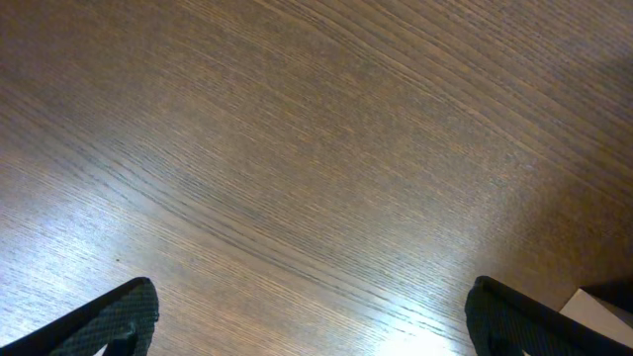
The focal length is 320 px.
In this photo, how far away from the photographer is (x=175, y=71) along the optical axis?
8.56 inches

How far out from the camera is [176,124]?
0.226m

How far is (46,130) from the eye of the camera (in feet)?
0.760

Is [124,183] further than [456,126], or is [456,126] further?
[124,183]

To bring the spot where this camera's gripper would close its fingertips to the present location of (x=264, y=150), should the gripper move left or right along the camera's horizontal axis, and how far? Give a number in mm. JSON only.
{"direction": "left", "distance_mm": 37}

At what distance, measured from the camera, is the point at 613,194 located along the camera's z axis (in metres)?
0.225

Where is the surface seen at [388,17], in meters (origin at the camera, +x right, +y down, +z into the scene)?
(0.044, -0.103, 0.203)

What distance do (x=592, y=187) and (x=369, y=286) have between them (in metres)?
0.175

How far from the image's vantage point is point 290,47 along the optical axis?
210mm

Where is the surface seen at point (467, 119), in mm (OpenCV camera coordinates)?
(101, -40, 216)

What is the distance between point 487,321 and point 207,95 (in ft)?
0.674

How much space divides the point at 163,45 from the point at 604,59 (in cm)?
28.7

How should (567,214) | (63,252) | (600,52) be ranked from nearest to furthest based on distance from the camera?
1. (600,52)
2. (567,214)
3. (63,252)

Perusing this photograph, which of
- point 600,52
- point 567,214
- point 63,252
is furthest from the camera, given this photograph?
point 63,252

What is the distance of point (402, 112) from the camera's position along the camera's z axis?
0.217 metres

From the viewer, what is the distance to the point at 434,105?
21.5 cm

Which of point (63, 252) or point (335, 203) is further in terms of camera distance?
point (63, 252)

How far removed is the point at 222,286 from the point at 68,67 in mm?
193

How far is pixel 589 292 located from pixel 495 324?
0.238 m

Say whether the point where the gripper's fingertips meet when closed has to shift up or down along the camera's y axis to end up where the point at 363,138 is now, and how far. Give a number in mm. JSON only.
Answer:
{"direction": "up", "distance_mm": 61}

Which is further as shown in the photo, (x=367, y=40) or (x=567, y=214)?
(x=567, y=214)

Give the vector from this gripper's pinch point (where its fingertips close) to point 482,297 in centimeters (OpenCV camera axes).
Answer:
(4.6, -0.1, -0.8)

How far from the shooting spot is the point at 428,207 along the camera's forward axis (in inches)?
9.19

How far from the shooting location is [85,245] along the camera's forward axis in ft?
0.836

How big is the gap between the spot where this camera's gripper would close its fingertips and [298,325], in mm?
191

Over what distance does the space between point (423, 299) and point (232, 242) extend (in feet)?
0.512

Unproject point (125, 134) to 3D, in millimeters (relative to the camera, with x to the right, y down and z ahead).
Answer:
(-139, -32, 230)
